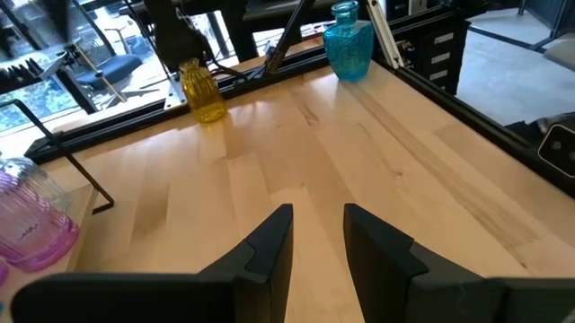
Prompt: The blue vase at (x=348, y=37) is on the left or the right of the end effector?
[a] left [b] right
Response: b

Prompt: Which vertical way does the arm shift, in its camera's picture, to aim straight at the blue vase at (x=348, y=37)?
[a] up [b] down
Response: a

Prompt: Is the pink vase at (x=39, y=230) less than 0.25 m from the gripper's fingertips?
[a] No [b] Yes
Response: a

